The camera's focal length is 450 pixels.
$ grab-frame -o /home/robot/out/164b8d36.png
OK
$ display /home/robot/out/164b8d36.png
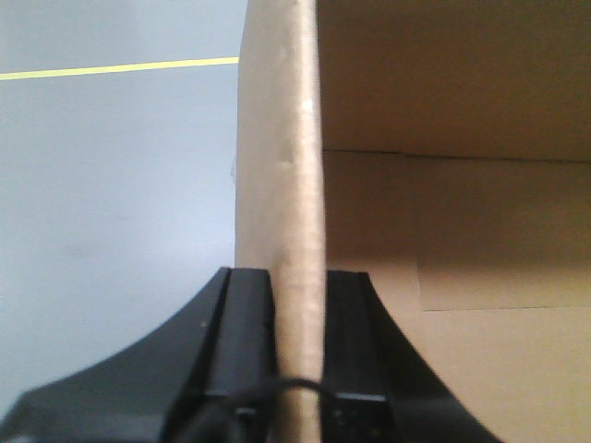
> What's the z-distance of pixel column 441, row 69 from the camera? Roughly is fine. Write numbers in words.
Twenty-six centimetres
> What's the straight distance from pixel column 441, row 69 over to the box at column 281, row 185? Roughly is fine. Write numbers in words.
Nineteen centimetres
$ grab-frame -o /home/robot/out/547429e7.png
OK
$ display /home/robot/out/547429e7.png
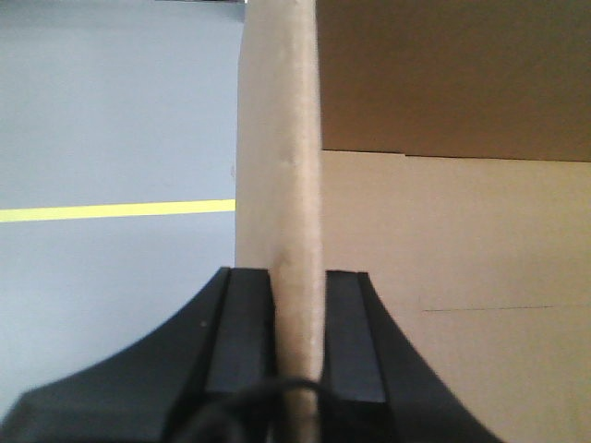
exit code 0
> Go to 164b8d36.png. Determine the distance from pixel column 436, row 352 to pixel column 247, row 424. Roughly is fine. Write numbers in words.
Twenty-eight centimetres
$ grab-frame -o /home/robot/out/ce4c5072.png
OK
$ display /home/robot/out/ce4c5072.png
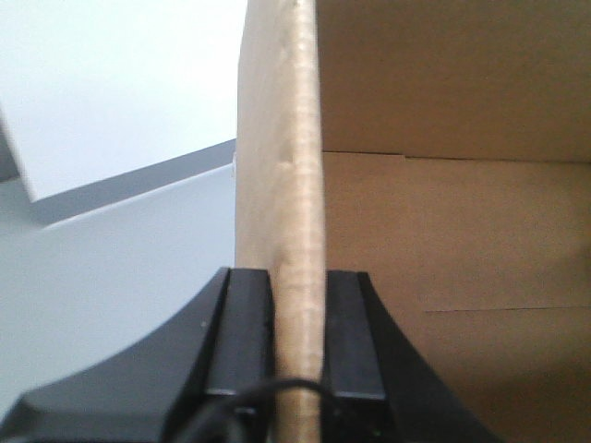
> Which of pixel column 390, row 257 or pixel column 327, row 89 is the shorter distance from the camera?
Pixel column 327, row 89
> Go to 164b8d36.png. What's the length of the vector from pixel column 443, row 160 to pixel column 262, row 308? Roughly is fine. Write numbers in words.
Thirty-two centimetres
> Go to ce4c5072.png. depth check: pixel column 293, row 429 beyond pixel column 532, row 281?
Nope
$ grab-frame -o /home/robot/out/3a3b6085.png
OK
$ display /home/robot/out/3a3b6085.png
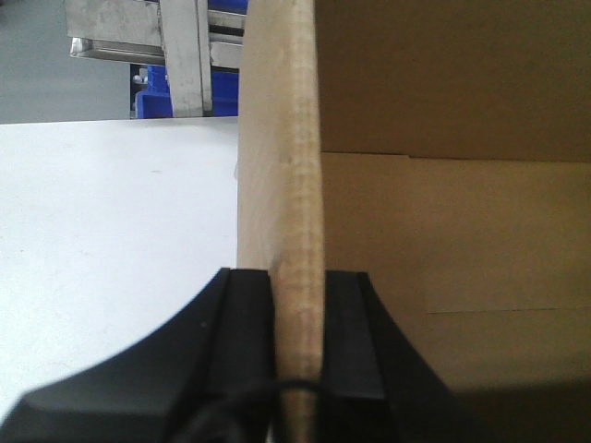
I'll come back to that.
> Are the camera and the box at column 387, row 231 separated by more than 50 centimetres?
Nope
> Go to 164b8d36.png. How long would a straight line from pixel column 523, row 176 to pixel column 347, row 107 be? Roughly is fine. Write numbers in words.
Nineteen centimetres
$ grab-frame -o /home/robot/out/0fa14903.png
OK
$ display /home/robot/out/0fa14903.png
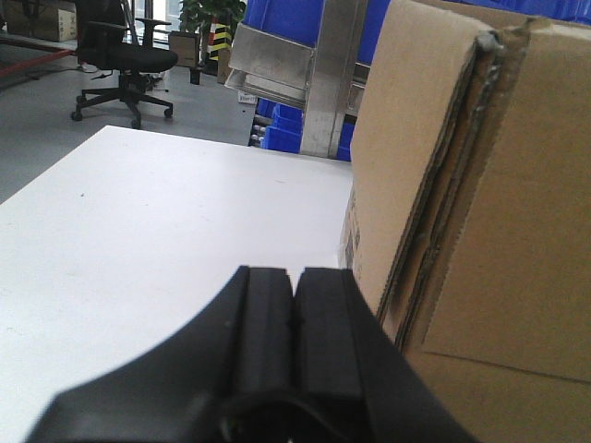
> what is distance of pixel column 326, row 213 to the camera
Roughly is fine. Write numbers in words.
Fifty-seven centimetres
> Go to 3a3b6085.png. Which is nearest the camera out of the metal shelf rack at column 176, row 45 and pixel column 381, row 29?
Pixel column 381, row 29
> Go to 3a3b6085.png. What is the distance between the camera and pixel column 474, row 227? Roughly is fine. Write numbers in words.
Thirty-eight centimetres
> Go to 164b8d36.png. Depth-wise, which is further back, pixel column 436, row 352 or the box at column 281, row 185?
Pixel column 436, row 352
